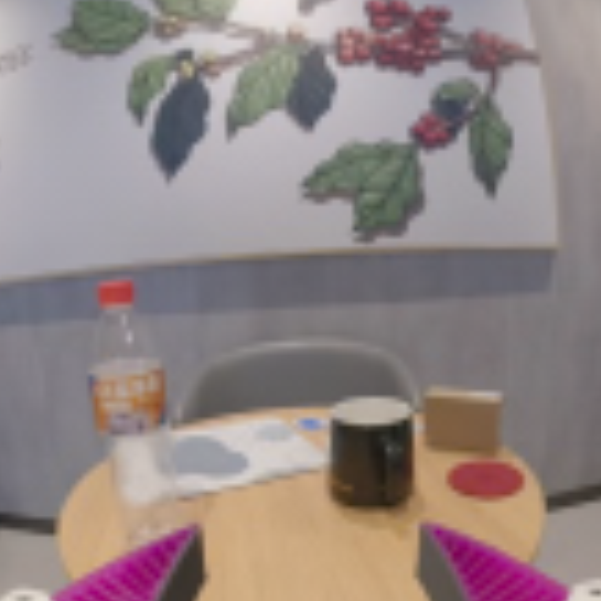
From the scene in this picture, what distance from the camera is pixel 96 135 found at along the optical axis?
4.671 feet

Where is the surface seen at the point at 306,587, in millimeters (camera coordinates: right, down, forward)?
(4, 237, 351)

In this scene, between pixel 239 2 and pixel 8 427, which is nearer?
pixel 239 2

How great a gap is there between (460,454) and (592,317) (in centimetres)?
134.7

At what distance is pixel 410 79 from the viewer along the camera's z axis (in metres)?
1.430

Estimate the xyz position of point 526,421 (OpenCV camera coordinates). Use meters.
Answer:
(0.848, 0.438, 1.627)

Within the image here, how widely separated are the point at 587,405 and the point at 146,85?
6.495 feet

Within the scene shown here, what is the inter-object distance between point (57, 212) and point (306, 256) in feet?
2.769

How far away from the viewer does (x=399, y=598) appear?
327 millimetres

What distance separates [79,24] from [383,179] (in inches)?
47.48

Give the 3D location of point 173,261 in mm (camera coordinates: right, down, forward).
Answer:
(-398, -127, 1486)

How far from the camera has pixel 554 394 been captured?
161.7cm

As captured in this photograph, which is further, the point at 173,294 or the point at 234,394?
the point at 173,294

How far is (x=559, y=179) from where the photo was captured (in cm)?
152.3

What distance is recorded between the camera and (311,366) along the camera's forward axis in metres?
1.423

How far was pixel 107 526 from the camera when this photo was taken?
1.465ft

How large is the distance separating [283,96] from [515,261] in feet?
3.102

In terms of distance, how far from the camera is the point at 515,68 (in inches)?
56.28

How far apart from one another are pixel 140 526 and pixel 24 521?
178.1 cm

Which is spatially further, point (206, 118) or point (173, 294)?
point (173, 294)

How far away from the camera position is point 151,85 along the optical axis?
4.629ft
